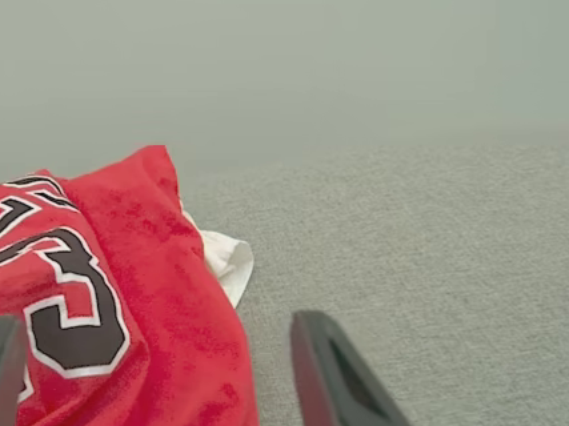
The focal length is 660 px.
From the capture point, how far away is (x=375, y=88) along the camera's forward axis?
0.817 m

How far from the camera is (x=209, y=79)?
2.476ft

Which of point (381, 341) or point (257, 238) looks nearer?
point (381, 341)

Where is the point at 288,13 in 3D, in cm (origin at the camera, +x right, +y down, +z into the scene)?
(0.1, -21.2, 74.9)

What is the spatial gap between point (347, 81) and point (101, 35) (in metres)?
0.283

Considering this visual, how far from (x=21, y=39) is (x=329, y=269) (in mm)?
494

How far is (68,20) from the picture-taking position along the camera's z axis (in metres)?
0.683

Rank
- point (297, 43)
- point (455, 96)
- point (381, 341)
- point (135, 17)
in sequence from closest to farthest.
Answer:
point (381, 341) < point (135, 17) < point (297, 43) < point (455, 96)

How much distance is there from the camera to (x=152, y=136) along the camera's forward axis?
76.0cm

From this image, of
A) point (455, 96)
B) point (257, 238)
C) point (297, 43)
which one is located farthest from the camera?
point (455, 96)

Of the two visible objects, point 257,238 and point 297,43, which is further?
point 297,43

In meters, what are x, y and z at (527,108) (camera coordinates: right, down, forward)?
(0.282, -0.121, 0.884)

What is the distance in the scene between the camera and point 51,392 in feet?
0.670

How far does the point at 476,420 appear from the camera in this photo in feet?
0.837

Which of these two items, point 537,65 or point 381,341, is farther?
point 537,65

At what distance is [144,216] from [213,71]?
48.7 centimetres

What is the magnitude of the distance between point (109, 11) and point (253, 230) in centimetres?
41.1

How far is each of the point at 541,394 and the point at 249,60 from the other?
561mm

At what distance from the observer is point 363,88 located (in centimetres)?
81.3

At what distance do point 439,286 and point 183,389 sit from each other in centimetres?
15.1

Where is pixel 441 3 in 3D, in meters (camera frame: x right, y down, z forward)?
(0.164, -0.225, 0.795)

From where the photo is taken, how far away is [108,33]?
70.1cm

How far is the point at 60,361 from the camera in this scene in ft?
0.678
